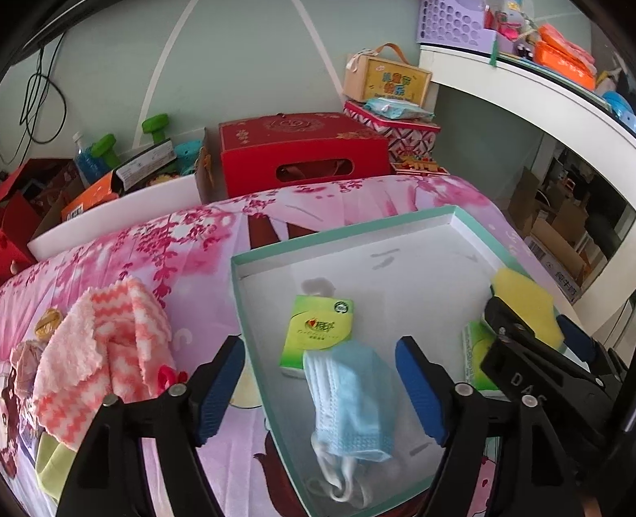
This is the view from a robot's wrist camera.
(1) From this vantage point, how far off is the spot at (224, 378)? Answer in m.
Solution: 0.082 metres from the camera.
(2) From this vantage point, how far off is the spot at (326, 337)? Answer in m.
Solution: 0.172 metres from the camera.
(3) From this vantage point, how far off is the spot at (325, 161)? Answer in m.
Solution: 0.447 metres from the camera.
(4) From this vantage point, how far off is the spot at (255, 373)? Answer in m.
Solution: 0.152 metres from the camera.
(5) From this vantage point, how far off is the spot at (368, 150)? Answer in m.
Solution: 0.463 metres from the camera.
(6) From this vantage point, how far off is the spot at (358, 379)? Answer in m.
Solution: 0.129 metres from the camera.
